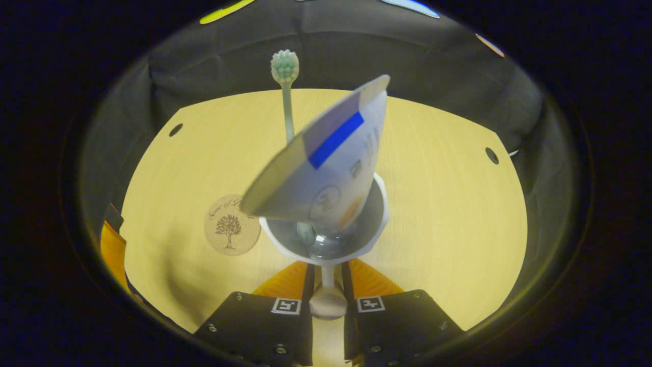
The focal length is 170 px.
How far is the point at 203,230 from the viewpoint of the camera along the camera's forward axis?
0.182 meters

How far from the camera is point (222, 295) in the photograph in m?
0.141

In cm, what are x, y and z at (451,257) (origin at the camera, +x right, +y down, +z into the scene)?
(17.8, 11.2, 16.2)

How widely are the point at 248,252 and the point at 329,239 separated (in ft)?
0.364

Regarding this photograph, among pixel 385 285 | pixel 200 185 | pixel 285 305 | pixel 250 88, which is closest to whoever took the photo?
pixel 285 305

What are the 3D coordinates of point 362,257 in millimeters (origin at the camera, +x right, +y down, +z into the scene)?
(42, 91, 173)

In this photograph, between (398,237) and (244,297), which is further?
(398,237)

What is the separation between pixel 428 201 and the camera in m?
0.201

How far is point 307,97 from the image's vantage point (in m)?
0.306

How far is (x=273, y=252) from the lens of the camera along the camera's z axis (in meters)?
0.176

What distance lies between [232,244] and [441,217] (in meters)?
0.290

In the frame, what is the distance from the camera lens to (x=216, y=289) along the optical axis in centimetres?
14.4

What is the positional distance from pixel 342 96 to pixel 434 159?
244 mm

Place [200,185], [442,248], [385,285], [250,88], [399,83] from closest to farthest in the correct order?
[385,285] < [442,248] < [200,185] < [399,83] < [250,88]

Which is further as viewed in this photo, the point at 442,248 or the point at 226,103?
the point at 226,103

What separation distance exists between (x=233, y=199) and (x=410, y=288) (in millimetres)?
274

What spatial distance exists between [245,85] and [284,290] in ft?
1.927

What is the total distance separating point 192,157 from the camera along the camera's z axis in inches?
9.38

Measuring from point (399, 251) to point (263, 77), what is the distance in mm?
566

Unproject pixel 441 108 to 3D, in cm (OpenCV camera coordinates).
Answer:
(34.2, -26.8, 34.0)

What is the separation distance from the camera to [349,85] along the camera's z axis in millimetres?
352

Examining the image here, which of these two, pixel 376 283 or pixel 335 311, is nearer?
pixel 335 311

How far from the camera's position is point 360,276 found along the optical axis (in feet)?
0.330
